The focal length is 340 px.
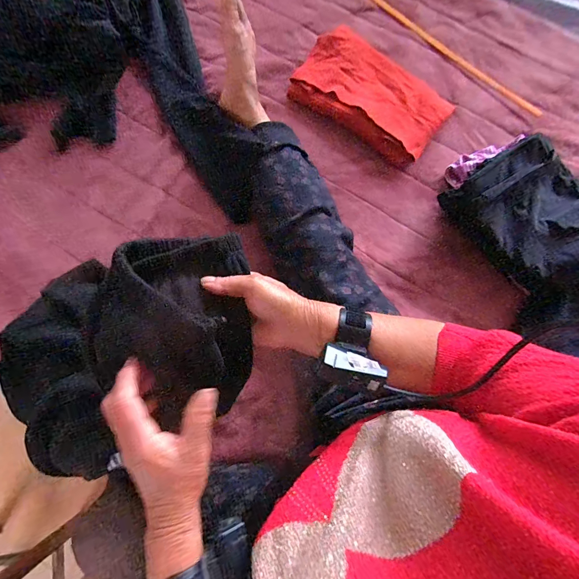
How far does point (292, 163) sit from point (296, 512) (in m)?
0.524

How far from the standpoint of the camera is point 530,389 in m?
0.256

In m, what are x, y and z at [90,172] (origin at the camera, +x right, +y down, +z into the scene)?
(-0.394, -0.231, 0.671)

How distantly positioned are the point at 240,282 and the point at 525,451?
274 mm

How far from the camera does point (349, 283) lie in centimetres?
52.0

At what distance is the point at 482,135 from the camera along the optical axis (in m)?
0.717

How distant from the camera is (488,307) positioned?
63.9 cm

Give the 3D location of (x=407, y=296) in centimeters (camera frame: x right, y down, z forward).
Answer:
(22.5, 1.3, 64.7)

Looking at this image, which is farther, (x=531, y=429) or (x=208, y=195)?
(x=208, y=195)

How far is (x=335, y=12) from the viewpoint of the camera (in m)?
0.794

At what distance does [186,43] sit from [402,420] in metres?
0.807

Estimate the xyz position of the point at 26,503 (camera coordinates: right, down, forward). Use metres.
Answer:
(-0.898, 0.729, 1.157)

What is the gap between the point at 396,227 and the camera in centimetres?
67.2

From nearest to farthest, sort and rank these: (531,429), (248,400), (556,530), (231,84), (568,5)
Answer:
(556,530)
(531,429)
(248,400)
(231,84)
(568,5)

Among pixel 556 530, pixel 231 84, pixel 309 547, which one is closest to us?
pixel 556 530

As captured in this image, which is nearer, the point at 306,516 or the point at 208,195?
the point at 306,516

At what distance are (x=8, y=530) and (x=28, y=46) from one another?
4.436 ft

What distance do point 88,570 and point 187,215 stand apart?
1.031 m

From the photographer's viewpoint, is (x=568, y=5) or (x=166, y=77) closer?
(x=166, y=77)

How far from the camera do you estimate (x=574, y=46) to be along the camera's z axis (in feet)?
2.498

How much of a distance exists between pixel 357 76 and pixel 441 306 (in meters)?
0.501

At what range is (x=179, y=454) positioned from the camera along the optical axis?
317 millimetres

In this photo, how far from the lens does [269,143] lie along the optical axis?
62.0 centimetres
